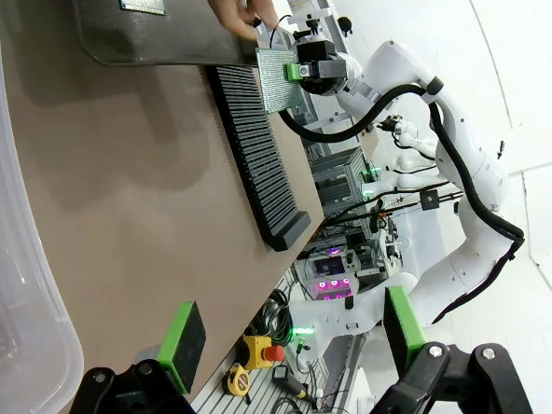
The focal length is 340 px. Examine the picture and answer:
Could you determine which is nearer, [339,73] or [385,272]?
[339,73]

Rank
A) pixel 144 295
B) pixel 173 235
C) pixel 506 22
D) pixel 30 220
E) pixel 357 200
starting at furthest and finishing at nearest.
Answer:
1. pixel 506 22
2. pixel 357 200
3. pixel 173 235
4. pixel 144 295
5. pixel 30 220

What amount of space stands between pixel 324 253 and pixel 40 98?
2696 mm

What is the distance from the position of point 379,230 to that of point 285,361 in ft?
6.276

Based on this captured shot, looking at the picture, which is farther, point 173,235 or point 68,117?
point 173,235

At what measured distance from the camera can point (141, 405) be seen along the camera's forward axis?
0.091m

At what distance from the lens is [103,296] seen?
1.094 ft

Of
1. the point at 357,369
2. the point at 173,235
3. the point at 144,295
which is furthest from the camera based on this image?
the point at 357,369

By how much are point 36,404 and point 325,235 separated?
2.765m

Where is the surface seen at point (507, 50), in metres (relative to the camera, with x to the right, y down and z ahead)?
(2.635, -1.786, 2.916)

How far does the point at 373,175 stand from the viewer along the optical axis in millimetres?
2760

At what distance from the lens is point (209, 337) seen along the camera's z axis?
18.71 inches

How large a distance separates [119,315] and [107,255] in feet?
0.230

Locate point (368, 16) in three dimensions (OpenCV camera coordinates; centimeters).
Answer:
(107.7, -223.4, 342.2)

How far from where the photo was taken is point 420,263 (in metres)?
2.544

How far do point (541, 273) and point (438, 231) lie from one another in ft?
6.859

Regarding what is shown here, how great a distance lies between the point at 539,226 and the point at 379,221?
8.872ft

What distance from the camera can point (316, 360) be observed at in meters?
0.979

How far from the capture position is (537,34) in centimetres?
266.3

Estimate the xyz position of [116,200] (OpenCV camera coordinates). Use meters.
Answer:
(-0.196, -0.007, 0.384)

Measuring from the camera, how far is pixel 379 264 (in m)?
2.680

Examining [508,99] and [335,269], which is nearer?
[335,269]

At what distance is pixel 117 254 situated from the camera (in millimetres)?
367
